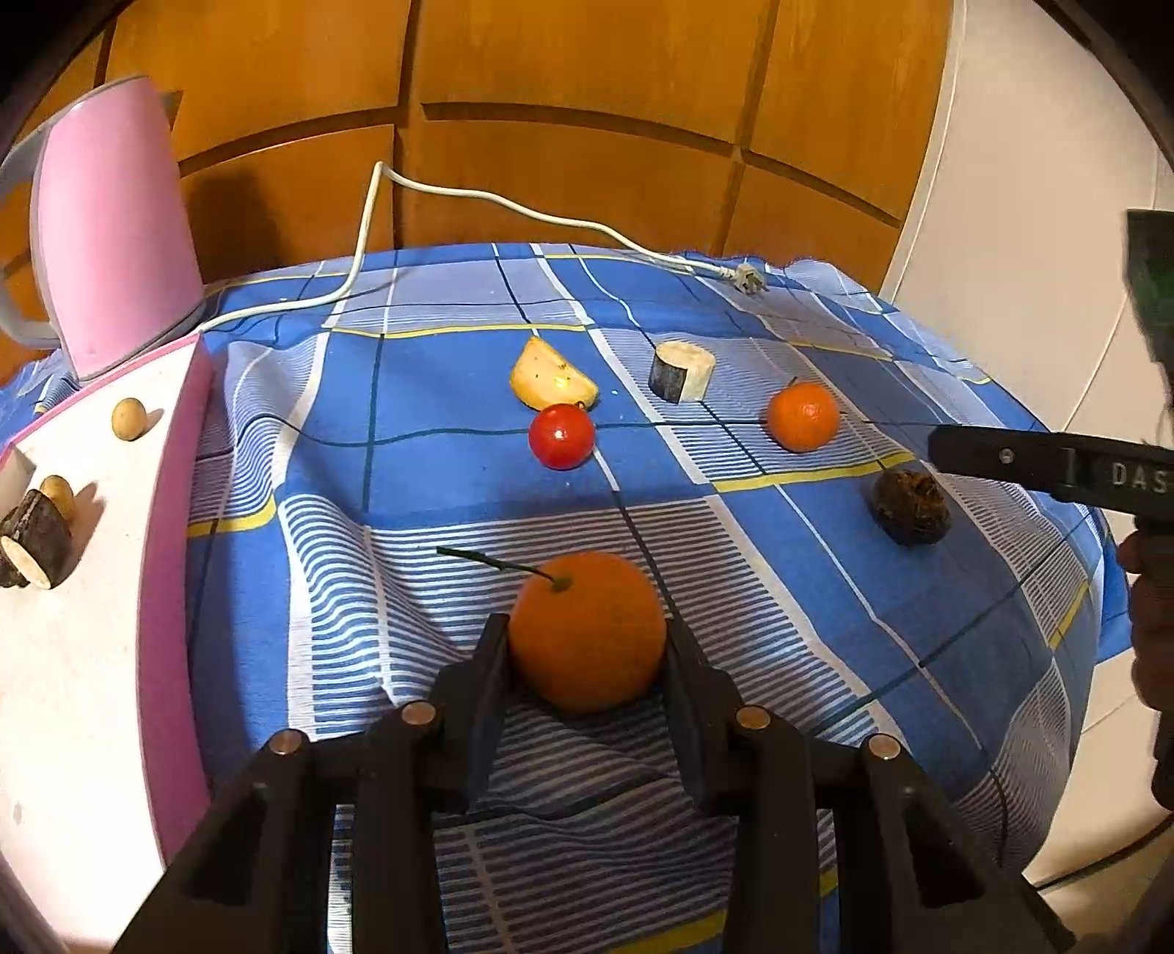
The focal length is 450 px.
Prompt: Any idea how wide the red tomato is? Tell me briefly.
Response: About 1 in, judging by the image.

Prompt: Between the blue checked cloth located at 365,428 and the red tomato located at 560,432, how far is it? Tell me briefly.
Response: roughly 3 in

